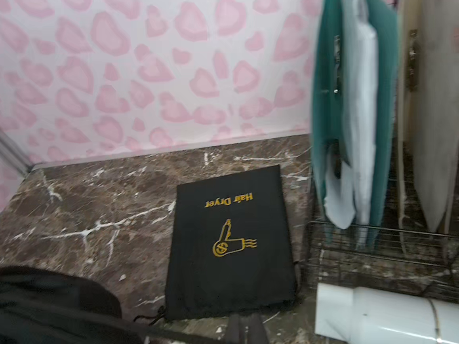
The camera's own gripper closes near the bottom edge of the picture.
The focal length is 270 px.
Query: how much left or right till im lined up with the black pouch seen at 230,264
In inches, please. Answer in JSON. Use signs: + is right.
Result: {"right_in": -0.8}
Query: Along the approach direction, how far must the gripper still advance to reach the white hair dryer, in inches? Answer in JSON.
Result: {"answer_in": 4.4}
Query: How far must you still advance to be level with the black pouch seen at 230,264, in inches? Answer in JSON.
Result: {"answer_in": 10.1}
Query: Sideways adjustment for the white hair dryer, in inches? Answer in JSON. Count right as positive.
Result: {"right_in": 7.2}
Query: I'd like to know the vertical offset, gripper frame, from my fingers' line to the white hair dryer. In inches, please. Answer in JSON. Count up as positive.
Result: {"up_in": -6.4}
